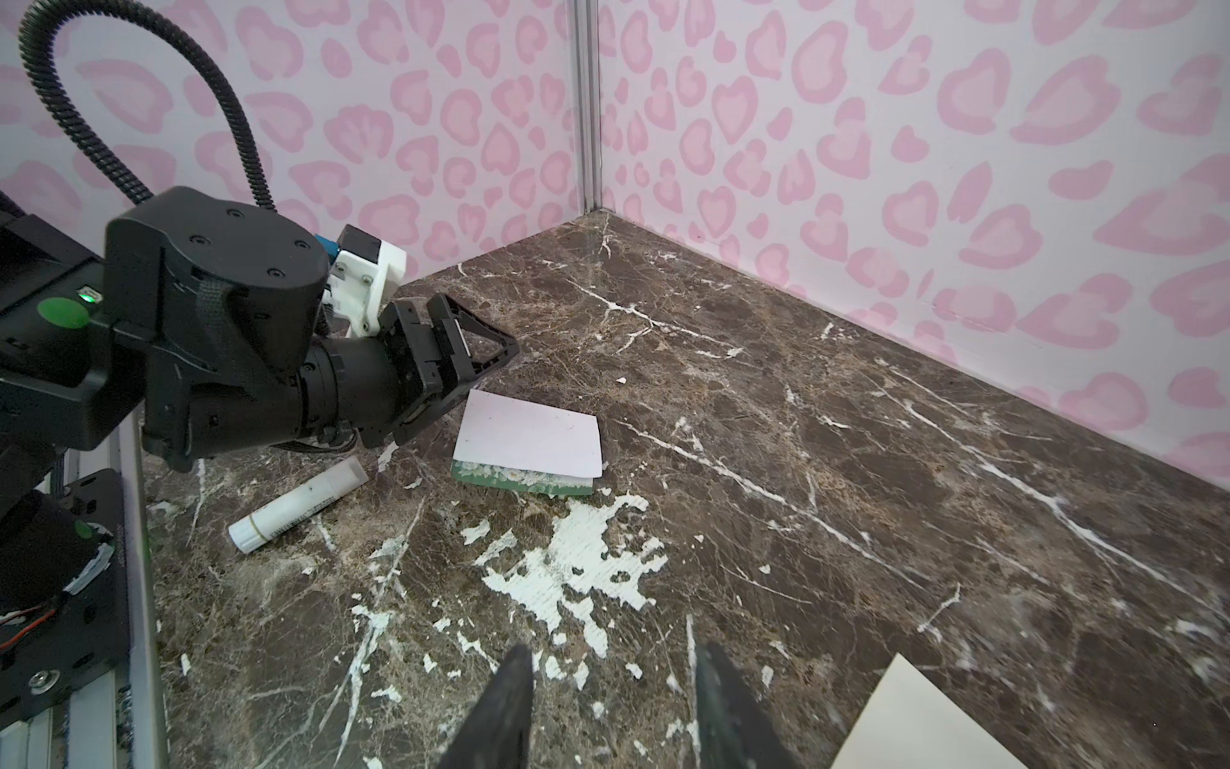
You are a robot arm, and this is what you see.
Nudge the letter a little leftward in the picture: are the cream envelope and the letter then closer together or further apart?

further apart

Dragging the cream envelope to the left in the image: away from the centre or toward the centre?

toward the centre

Suppose someone stood far beyond both objects, looking straight back toward the camera. Which would be nearer to them, the letter or the cream envelope?

the letter

